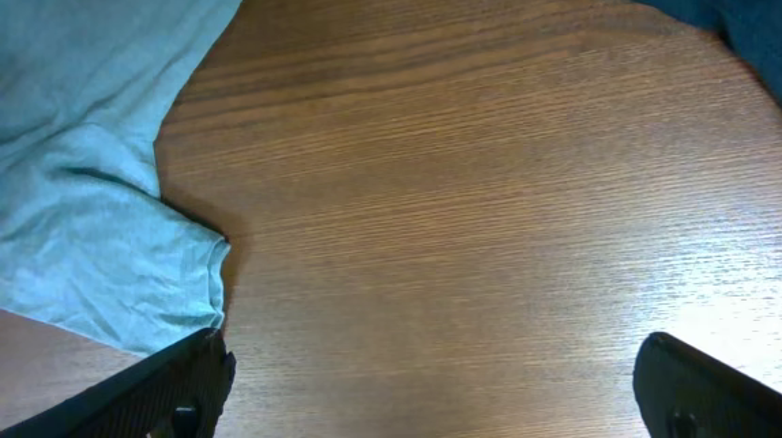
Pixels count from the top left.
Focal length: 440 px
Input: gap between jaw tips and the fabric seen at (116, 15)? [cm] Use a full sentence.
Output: The distance from the fingertips to the fabric seen at (116, 15) is 29.4cm.
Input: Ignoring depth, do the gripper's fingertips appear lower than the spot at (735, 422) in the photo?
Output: No.
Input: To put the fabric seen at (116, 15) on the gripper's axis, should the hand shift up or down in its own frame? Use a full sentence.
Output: For pointing at the fabric seen at (116, 15), the required vertical shift in the end effector's frame is up.
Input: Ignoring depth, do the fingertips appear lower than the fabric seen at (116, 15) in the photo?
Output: Yes.
